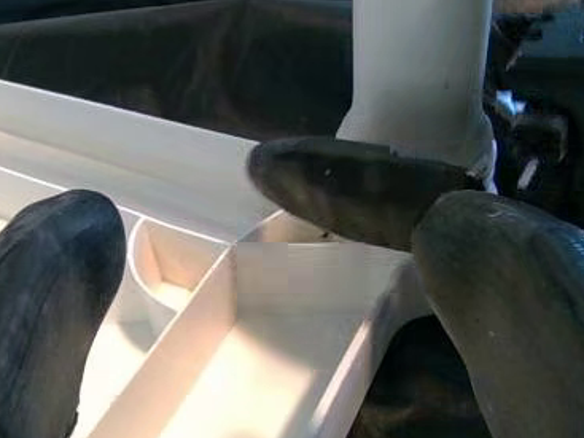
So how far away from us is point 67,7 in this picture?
15.6 inches
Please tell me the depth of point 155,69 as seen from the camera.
12.8 inches
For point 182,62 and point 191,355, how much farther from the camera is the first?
5.6 inches
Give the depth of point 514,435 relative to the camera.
3.2 inches
